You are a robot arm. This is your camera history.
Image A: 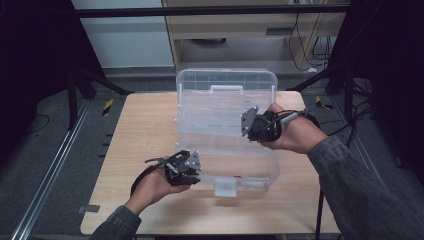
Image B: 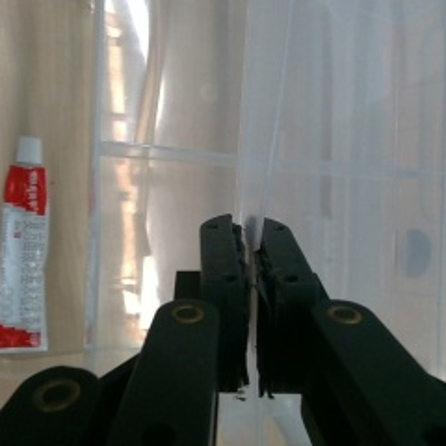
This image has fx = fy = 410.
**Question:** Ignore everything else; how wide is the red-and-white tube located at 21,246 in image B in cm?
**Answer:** Best guess: 2.6 cm.

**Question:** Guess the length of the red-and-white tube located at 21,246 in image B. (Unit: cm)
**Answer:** It's about 13.1 cm long.

